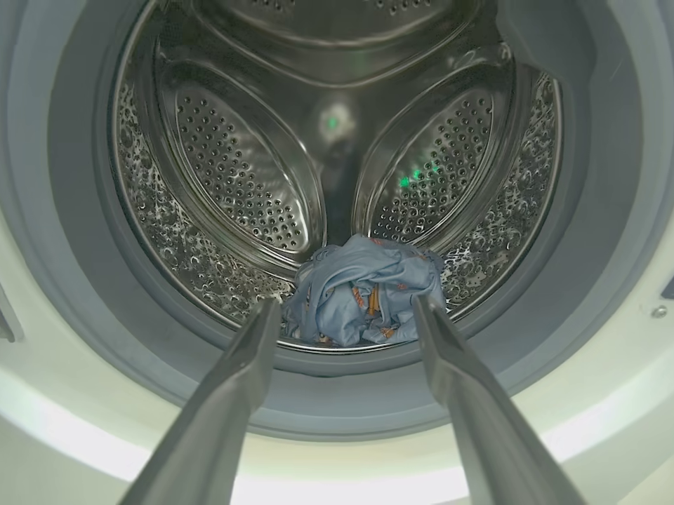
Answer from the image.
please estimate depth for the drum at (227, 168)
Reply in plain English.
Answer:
The depth of the drum at (227, 168) is 16.6 inches.
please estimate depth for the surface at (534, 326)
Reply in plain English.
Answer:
The depth of the surface at (534, 326) is 7.9 inches.
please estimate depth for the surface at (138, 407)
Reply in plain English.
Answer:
The depth of the surface at (138, 407) is 8.3 inches.
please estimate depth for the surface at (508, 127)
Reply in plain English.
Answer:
The depth of the surface at (508, 127) is 15.0 inches.
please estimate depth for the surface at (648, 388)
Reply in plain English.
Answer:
The depth of the surface at (648, 388) is 7.9 inches.
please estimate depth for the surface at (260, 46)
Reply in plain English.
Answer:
The depth of the surface at (260, 46) is 13.5 inches.
